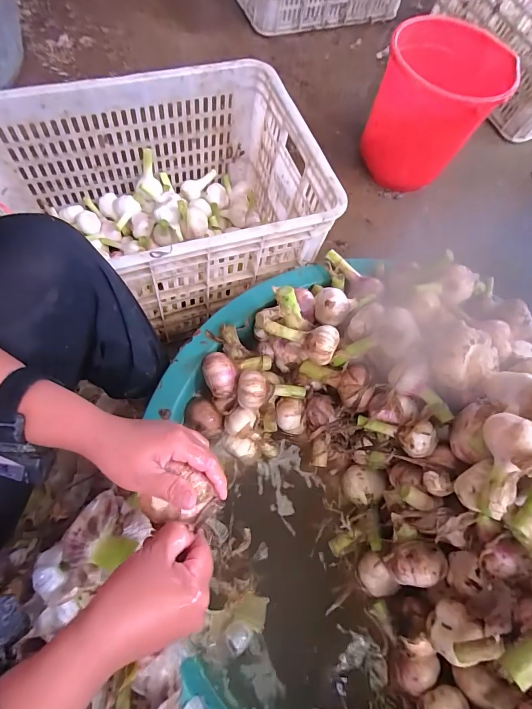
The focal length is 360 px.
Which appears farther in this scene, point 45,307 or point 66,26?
point 66,26

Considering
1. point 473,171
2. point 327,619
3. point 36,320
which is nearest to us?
point 36,320

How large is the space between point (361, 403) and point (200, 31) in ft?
4.745

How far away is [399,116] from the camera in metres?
0.858

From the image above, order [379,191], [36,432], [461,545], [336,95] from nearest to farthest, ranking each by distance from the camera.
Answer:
[36,432] < [461,545] < [379,191] < [336,95]

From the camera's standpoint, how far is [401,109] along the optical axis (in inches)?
33.30

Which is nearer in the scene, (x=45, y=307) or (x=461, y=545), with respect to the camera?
(x=45, y=307)

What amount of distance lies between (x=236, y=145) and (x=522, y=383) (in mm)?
708

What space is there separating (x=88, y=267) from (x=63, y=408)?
14.8 cm

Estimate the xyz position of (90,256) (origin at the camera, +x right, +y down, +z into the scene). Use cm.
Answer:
(-18.5, -10.3, 37.3)

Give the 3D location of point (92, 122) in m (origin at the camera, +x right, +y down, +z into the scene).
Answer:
(-0.301, -0.401, 0.619)

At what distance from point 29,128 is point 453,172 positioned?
3.488 feet

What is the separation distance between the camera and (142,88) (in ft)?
1.997

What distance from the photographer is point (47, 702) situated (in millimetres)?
215

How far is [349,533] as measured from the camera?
50.1 centimetres

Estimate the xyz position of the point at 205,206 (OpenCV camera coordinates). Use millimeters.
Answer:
(-129, -309, 760)

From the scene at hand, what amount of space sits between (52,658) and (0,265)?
0.309 meters

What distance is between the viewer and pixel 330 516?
51.9 centimetres

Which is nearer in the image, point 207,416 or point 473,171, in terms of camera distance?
point 207,416

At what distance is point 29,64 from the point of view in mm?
979

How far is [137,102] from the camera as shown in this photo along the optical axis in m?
0.622

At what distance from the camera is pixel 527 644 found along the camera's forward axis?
0.995 feet

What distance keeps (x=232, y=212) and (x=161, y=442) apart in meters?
0.620
